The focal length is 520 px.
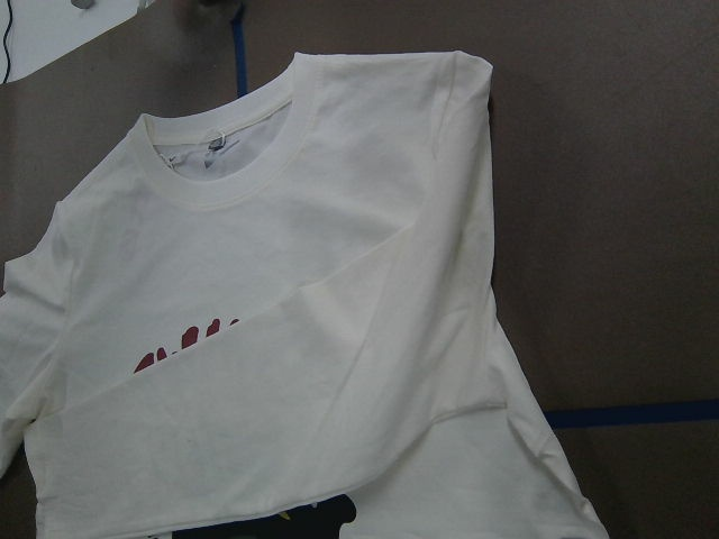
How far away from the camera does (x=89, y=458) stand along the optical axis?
17.87 inches

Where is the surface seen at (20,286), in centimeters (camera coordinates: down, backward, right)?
(2.0, -53.4, -35.1)

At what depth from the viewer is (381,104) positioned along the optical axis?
1.228ft

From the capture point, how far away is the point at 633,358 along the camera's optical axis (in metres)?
0.28

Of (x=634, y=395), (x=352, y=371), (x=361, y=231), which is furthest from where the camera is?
(x=361, y=231)

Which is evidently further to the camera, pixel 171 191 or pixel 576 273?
pixel 171 191

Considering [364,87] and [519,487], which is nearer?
[519,487]

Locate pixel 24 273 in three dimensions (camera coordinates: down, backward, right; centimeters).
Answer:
(0.6, -53.4, -34.7)

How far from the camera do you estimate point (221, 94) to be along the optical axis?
0.44 meters

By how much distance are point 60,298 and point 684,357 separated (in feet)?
1.70

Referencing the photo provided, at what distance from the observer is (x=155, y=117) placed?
47.7cm

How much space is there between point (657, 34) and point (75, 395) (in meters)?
0.53

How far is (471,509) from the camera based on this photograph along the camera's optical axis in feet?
1.00

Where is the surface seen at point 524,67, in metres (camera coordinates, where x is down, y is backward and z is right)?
(-0.128, -0.331, 0.104)

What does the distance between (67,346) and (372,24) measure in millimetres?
397

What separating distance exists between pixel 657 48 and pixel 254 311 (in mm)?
314

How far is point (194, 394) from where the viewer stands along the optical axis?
41.0cm

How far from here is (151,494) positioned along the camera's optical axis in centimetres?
41.7

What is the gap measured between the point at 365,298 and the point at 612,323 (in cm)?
15.2

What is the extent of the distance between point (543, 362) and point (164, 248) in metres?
0.32

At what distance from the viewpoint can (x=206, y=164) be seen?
441 mm

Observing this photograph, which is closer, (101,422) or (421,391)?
(421,391)

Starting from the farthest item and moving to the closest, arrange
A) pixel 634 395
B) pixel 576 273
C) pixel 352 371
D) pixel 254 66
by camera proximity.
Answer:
pixel 254 66 > pixel 352 371 > pixel 576 273 > pixel 634 395
